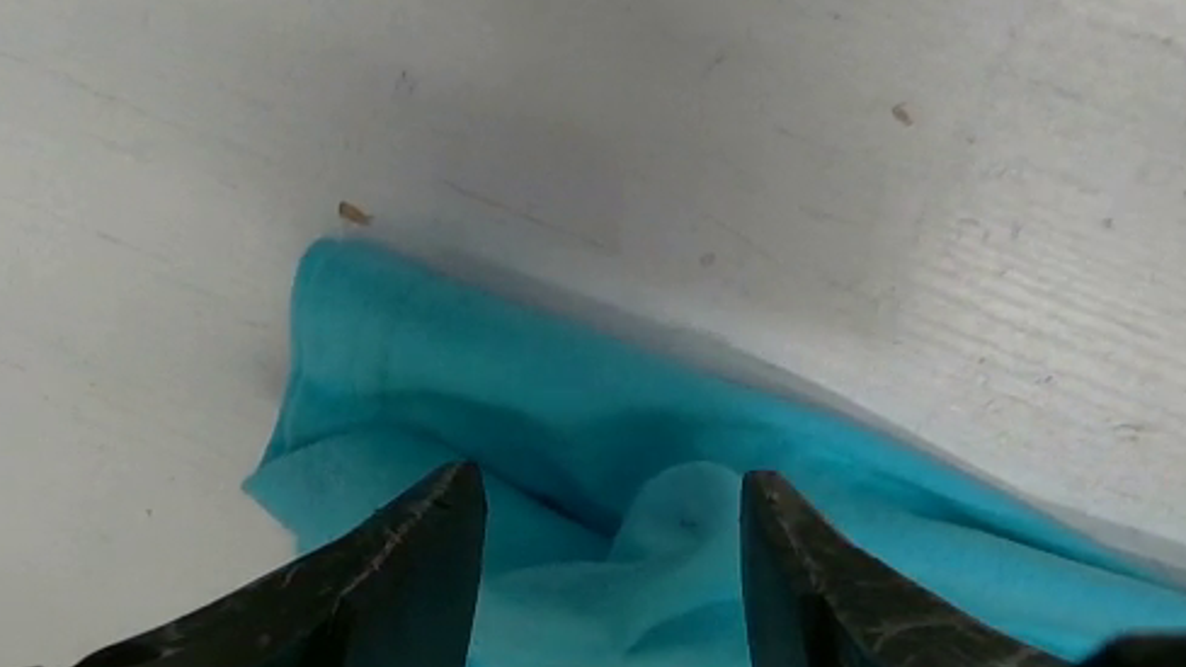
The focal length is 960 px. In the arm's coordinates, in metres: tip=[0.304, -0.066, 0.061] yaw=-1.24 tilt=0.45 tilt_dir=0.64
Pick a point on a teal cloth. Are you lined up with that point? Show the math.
Teal cloth: at (629, 544)
Where the gripper would land: (645, 378)
Gap right in the image ≈ 0.000 m
Gap up in the image ≈ -0.024 m
Image right, in the arm's axes = (cos(yaw), sin(yaw)) = (cos(-1.24), sin(-1.24)) = (0.325, -0.946)
Image up, in the arm's axes = (-sin(yaw), cos(yaw)) = (0.946, 0.325)
Move = gap right × image right + gap up × image up = 0.000 × (0.325, -0.946) + (-0.024) × (0.946, 0.325) = (-0.023, -0.008) m
Goal = tip + move = (0.304, -0.066) + (-0.023, -0.008) = (0.281, -0.074) m
Length of the move = √((-0.023)² + (-0.008)²) = 0.024 m
Lined up (within 0.02 m)? 0.024 ≥ 0.02, so no
